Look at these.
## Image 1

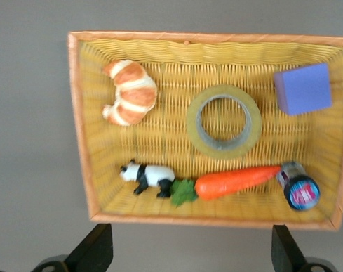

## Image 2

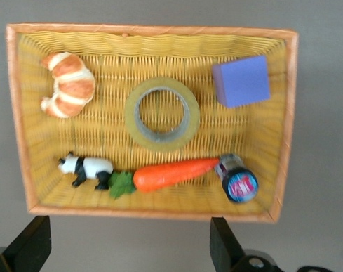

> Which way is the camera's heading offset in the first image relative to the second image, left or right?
Left
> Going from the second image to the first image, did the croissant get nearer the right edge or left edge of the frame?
Right edge
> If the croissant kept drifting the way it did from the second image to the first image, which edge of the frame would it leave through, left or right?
Right
